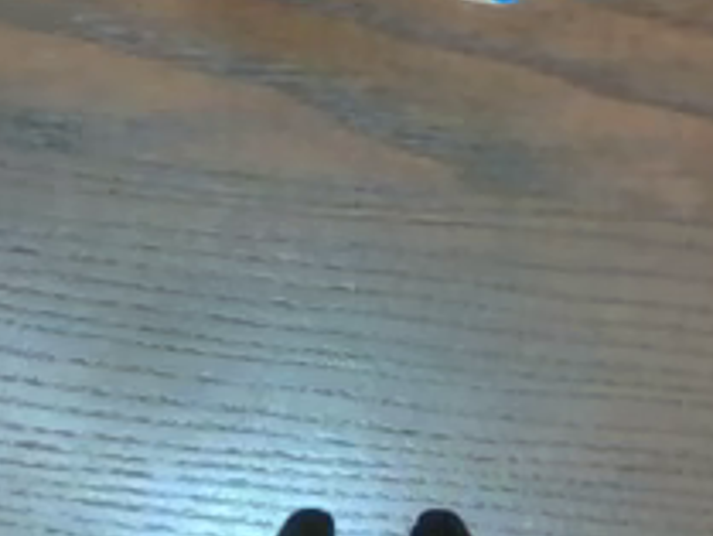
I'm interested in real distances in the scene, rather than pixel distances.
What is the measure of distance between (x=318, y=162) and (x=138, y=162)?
3.1 centimetres

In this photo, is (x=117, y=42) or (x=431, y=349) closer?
(x=117, y=42)

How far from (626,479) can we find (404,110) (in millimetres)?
84

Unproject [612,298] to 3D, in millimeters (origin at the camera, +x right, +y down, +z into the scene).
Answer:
(47, 5, 205)

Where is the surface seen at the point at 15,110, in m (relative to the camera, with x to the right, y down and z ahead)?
(-0.058, -0.027, 0.186)

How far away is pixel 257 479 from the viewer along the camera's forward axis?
0.209 m

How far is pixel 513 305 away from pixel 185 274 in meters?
0.059

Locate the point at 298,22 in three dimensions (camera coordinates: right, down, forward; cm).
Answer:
(-1.0, -4.2, 18.6)

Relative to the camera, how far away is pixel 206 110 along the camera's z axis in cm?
18.9

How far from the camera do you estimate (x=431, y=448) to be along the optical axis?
0.690 feet

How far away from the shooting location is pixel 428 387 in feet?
0.678

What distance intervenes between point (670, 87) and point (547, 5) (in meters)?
0.027

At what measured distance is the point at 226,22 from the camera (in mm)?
185

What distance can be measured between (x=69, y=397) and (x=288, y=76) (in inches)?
2.74

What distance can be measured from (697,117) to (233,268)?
0.087 m

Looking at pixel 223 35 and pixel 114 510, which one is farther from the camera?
pixel 114 510

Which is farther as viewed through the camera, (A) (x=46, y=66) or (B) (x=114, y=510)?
(B) (x=114, y=510)

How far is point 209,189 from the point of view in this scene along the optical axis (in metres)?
0.193

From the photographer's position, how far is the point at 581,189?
0.199 meters

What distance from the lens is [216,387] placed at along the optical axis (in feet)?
0.667

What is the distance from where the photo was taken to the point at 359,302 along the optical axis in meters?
0.201
